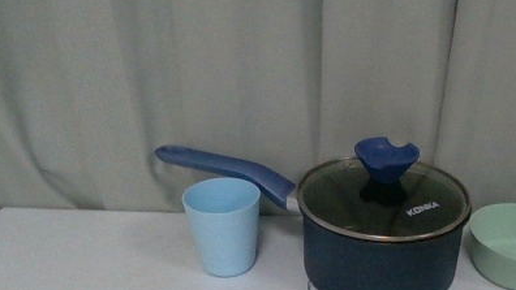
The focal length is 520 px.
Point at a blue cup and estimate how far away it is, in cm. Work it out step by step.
Location: (233, 256)
Endpoints: (221, 178), (221, 276)
Size in pixels = 276 − 178 = 98 px
Real size ≈ 10.2 cm
Depth = focal length × real size / size in pixels = 520 × 10.2 / 98 = 54.1 cm
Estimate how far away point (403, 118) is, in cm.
55.6
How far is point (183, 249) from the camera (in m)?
0.589
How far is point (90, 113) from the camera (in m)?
0.547
